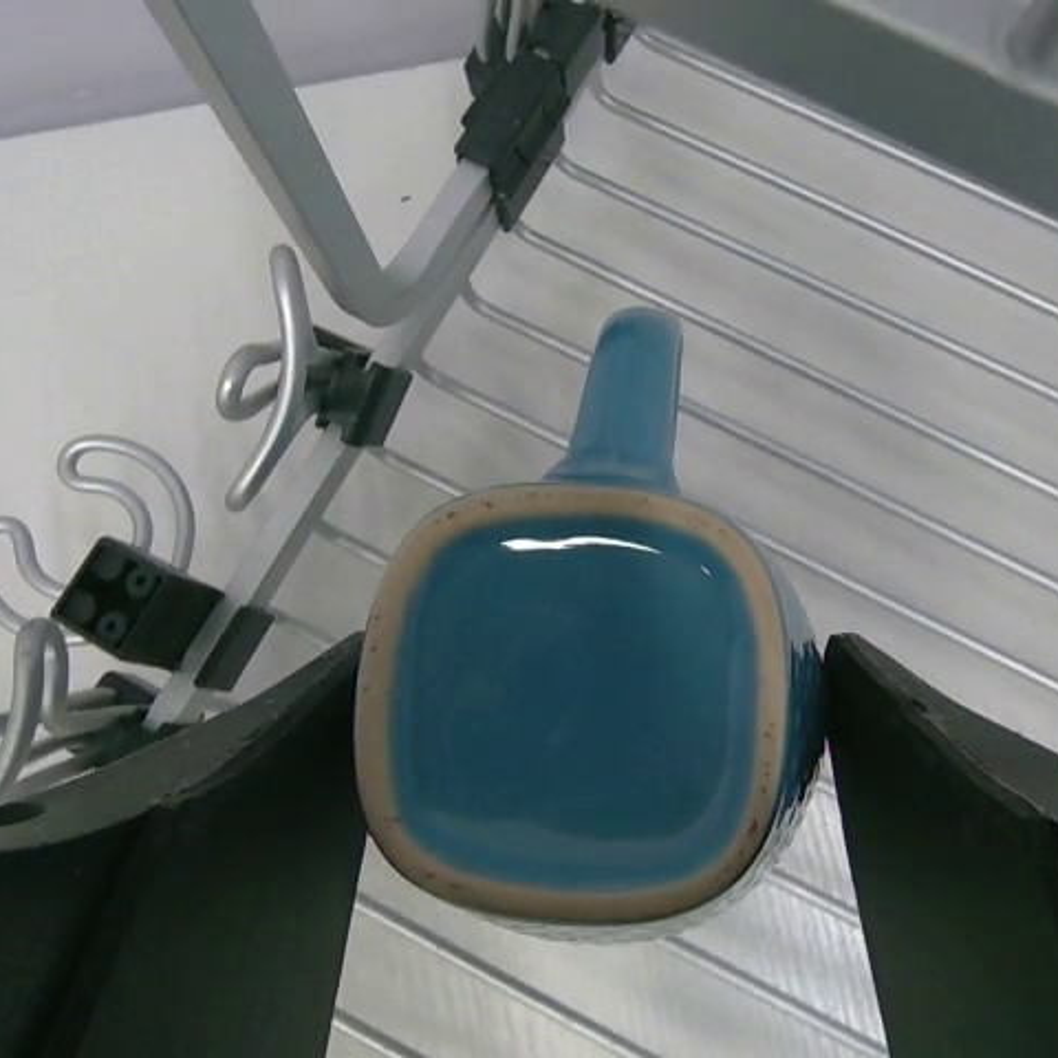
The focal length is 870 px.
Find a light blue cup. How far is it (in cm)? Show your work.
Position in the image: (589, 704)
Edges: (486, 491), (678, 929)
Size in pixels = sqrt((678 - 486)^2 + (929 - 491)^2) = 478 px
True size ≈ 5.5 cm
Depth = focal length * true size / size in pixels = 870 * 5.5 / 478 = 10.0 cm
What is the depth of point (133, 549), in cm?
17.2
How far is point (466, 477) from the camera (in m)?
0.25
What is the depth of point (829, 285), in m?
0.26
